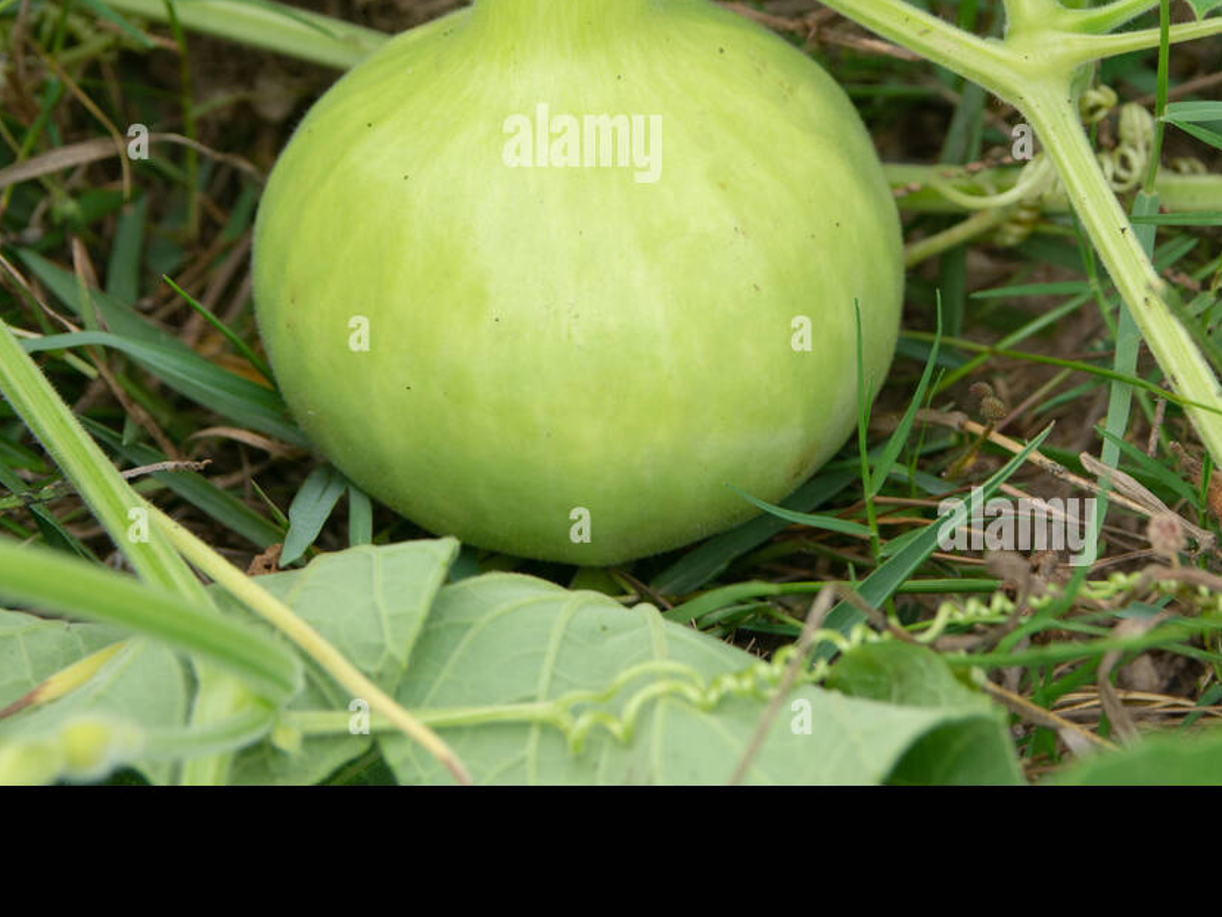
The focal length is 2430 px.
Query: What's the depth of the bottle gourd seen at (x=577, y=215) in this frame?
Result: 54.8 cm
